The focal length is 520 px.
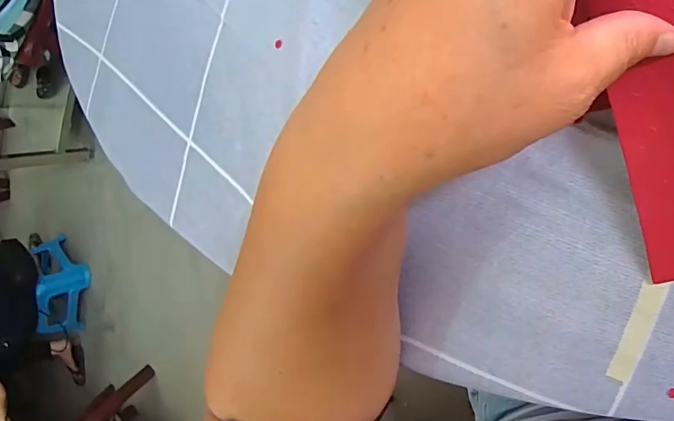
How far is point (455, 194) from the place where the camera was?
0.244 meters

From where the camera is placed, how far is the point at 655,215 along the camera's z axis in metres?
0.184

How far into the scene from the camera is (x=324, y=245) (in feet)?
0.528

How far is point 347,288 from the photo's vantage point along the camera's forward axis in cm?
18.7

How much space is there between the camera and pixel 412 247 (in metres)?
0.260

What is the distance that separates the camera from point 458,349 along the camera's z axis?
251 mm

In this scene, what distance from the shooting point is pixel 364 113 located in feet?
0.437

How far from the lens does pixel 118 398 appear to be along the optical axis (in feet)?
6.037
